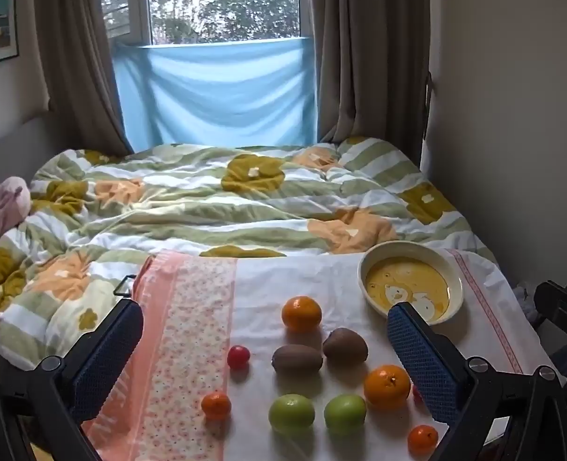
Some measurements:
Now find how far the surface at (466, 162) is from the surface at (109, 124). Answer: approximately 180.8 cm
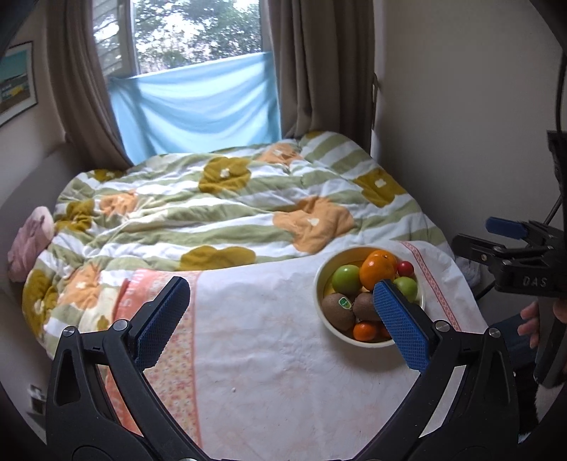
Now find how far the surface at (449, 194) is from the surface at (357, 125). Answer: approximately 77.5 cm
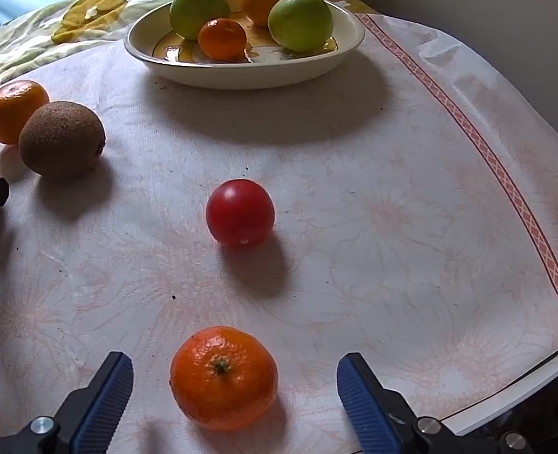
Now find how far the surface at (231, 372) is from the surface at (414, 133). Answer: approximately 19.5 cm
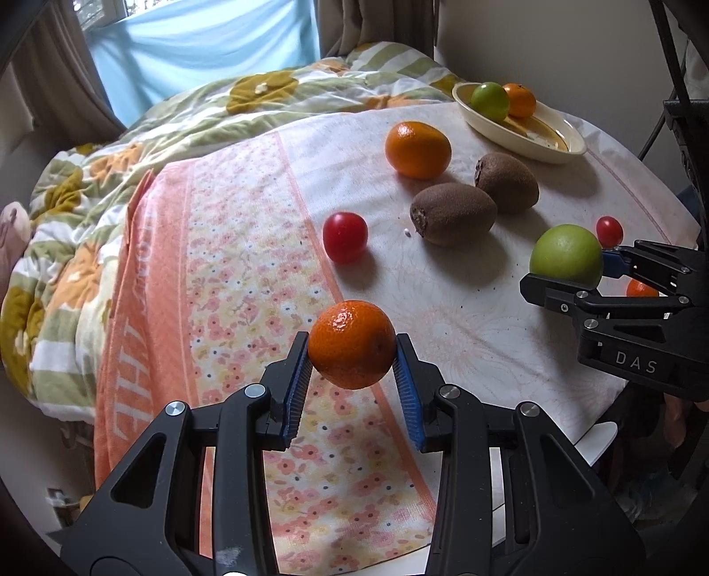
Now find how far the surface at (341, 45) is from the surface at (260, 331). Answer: approximately 130.3 cm
